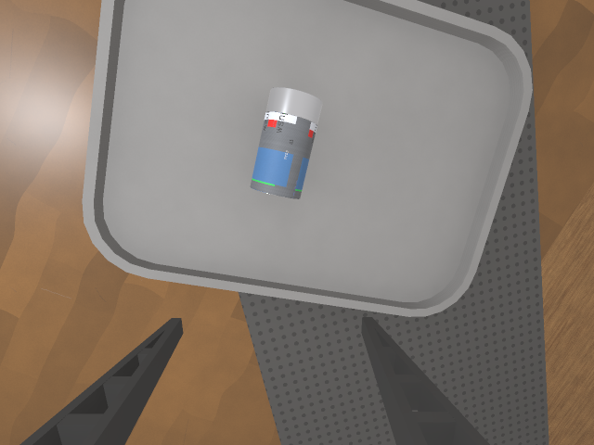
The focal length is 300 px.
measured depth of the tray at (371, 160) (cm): 21
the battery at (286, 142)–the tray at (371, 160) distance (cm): 7
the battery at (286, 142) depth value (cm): 17
